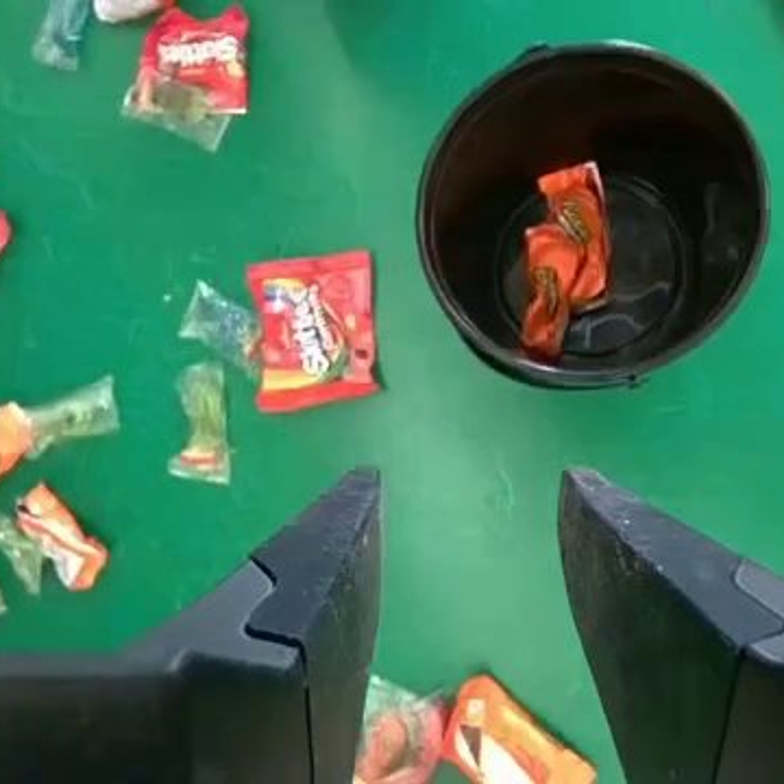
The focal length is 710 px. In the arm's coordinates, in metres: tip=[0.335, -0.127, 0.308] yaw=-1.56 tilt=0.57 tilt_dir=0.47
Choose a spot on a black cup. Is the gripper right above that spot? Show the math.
Black cup: pixel (702, 218)
Going straight down, the gripper lands at: (587, 496)
Gap right in the picture ≈ 0.066 m
Gap up in the picture ≈ 0.142 m
Picture right, in the arm's axes = (cos(yaw), sin(yaw)) = (cos(-1.56), sin(-1.56)) = (0.011, -1.000)
Picture up, in the arm's axes = (-sin(yaw), cos(yaw)) = (1.000, 0.011)
Move = gap right * picture right + gap up * picture up = 0.066 * (0.011, -1.000) + 0.142 * (1.000, 0.011) = (0.143, -0.064) m
Goal = tip + move = (0.335, -0.127) + (0.143, -0.064) = (0.478, -0.191) m
Length of the move = sqrt(0.143^2 + (-0.064)^2) = 0.157 m
Lined up (within 0.02 m)? 0.157 >= 0.02, so no
